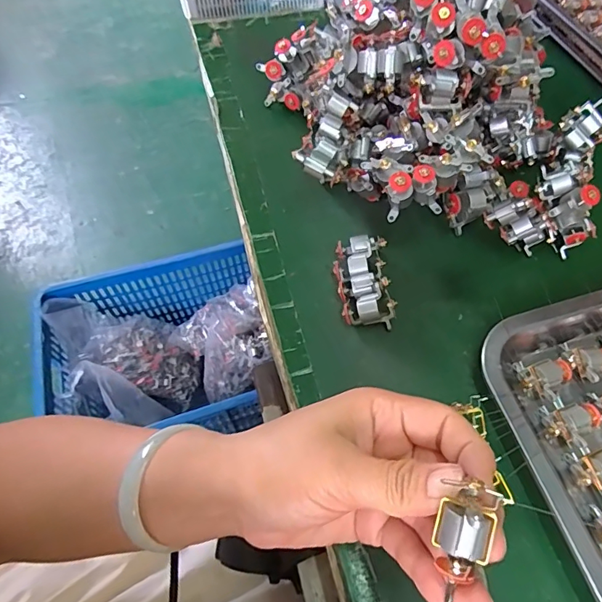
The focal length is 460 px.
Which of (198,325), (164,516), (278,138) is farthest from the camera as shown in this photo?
(198,325)

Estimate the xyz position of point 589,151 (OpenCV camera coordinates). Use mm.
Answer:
(236, -122, 340)

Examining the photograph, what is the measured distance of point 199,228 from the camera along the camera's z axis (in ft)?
4.53

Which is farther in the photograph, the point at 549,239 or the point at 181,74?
the point at 181,74

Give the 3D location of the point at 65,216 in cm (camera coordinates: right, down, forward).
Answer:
(-63.1, -23.7, 136.3)

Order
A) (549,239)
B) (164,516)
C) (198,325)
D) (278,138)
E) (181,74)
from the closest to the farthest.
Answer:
(164,516) < (549,239) < (278,138) < (198,325) < (181,74)

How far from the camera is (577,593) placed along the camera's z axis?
0.23m

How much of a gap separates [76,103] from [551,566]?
1765mm

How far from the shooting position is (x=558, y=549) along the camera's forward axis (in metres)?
0.23

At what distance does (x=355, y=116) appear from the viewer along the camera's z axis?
31.9cm

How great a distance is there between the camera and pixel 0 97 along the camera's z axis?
1.57 meters

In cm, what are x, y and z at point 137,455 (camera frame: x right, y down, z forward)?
(-7.9, 7.6, 24.8)

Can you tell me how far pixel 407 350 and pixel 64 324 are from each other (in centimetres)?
83.4

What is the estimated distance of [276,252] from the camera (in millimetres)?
336

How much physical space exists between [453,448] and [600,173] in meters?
0.42

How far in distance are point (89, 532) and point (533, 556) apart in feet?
0.76

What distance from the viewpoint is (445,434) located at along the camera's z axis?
0.19m

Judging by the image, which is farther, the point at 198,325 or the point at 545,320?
the point at 198,325

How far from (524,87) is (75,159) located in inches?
58.36

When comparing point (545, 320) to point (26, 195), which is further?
point (26, 195)

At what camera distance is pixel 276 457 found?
194 millimetres

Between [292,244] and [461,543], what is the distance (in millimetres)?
234

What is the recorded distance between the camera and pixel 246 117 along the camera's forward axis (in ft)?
1.35
